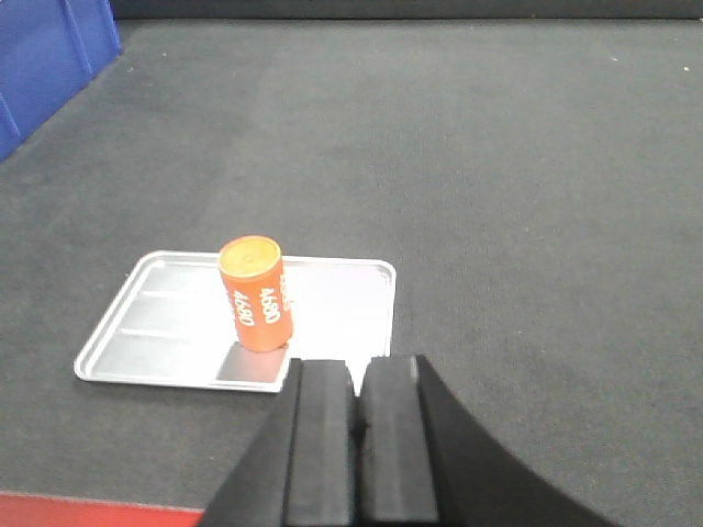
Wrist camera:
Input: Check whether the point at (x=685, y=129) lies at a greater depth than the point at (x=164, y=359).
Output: Yes.
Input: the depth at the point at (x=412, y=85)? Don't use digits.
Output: Seventy-nine centimetres.
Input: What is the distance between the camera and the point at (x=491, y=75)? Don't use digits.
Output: Eighty centimetres.
